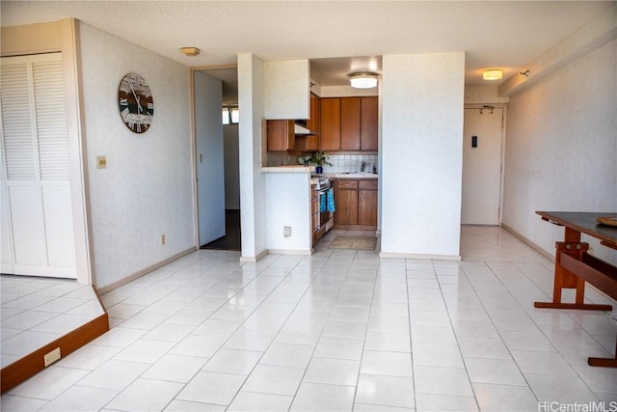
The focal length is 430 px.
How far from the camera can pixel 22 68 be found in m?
3.84

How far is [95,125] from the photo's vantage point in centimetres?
383

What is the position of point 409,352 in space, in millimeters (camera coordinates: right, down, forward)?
(648, 943, 2746)

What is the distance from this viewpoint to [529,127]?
607 centimetres

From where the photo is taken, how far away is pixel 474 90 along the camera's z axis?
7.40 m

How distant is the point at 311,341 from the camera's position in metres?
2.93

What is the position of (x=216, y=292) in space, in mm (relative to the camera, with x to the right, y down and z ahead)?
(-856, 807, 3969)

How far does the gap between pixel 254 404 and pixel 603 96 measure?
4.04 m

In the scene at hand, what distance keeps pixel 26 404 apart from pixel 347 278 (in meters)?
2.93

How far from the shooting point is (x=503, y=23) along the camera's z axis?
377 centimetres

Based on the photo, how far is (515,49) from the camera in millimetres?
4738

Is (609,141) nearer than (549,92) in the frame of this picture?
Yes

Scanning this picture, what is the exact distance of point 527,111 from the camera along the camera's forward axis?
6188mm

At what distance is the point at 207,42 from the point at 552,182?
14.0 feet

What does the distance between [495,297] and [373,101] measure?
4.46 m

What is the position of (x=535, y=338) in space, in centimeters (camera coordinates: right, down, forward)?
(156, 91, 294)

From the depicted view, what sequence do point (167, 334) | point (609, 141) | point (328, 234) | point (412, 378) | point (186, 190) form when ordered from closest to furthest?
point (412, 378), point (167, 334), point (609, 141), point (186, 190), point (328, 234)

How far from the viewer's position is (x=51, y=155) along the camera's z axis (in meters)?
3.88

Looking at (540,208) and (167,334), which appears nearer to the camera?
(167,334)

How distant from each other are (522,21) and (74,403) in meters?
4.31

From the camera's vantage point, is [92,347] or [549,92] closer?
[92,347]

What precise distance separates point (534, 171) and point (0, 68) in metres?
6.24

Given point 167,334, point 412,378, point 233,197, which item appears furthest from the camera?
point 233,197
